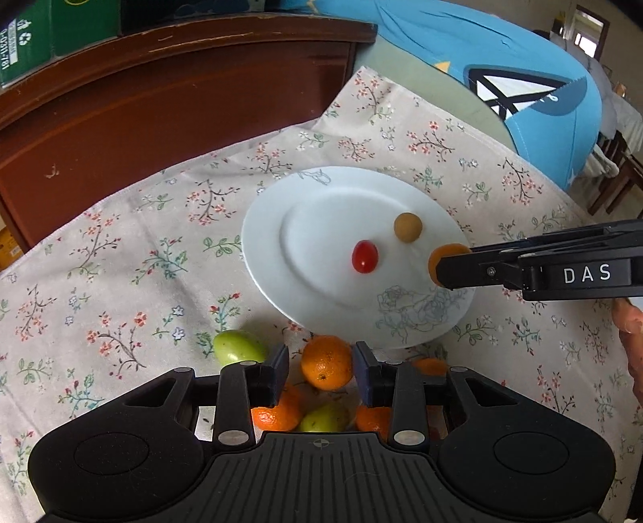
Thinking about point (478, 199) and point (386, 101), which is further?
point (386, 101)

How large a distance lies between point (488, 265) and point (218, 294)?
18.0cm

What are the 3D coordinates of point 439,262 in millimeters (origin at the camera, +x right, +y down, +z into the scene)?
(70, -9, 169)

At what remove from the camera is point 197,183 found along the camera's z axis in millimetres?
270

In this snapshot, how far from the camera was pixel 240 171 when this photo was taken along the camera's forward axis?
30.2 cm

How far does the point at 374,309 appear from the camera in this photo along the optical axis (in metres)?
0.215

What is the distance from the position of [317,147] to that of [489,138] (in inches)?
8.02

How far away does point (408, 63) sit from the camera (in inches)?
11.50

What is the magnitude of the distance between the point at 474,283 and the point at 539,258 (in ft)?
0.177

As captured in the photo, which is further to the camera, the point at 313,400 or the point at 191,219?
the point at 191,219

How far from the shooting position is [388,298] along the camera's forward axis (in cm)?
22.5

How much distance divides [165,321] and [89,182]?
17.0 cm

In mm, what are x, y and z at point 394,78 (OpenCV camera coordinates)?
(94, -260, 320)

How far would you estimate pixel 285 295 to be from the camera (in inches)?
8.04

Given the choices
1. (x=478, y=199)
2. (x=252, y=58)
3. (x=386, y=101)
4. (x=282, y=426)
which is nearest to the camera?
(x=282, y=426)

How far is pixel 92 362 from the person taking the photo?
0.530ft

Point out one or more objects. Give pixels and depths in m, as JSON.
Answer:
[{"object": "cloth", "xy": [121, 258], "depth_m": 0.216}, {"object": "green fruit", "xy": [237, 346], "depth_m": 0.166}]

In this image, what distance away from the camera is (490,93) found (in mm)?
239
